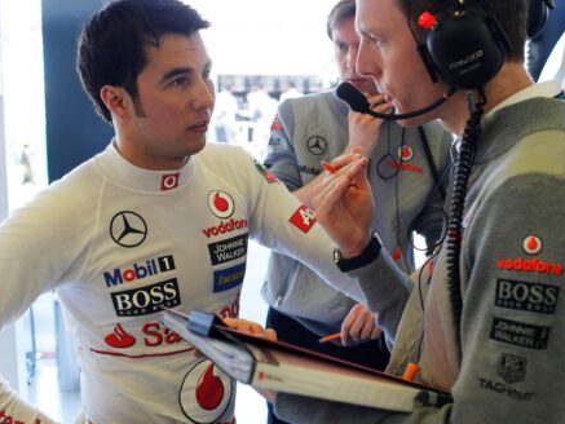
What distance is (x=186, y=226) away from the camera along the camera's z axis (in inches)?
47.4

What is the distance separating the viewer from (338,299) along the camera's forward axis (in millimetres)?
1555

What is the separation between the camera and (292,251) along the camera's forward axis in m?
1.39

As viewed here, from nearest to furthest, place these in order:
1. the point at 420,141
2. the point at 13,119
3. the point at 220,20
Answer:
the point at 420,141, the point at 13,119, the point at 220,20

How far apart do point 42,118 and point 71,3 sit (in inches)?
20.9

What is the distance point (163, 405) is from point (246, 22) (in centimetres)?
227

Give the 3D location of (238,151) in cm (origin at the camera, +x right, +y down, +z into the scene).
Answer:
(-11, -15, 142)

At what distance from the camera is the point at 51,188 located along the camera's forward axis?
1142mm

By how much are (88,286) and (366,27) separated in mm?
723

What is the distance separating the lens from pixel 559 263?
23.1 inches

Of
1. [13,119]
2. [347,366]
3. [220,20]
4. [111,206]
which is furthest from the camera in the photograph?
[220,20]

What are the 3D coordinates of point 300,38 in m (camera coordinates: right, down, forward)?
(0.10, -0.94, 3.04)

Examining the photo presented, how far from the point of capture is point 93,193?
1138mm

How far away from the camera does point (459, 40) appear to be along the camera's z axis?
0.72m

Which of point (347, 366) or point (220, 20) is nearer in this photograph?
point (347, 366)

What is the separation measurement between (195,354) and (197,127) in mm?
478

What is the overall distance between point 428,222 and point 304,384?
3.44 ft

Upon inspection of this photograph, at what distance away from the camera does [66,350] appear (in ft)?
9.76

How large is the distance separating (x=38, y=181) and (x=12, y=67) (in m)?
0.65

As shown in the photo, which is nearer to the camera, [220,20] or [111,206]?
[111,206]

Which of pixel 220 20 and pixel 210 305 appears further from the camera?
pixel 220 20

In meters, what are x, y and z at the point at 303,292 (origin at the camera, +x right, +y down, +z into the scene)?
(0.06, 0.23, 1.60)

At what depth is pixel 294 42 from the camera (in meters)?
3.05
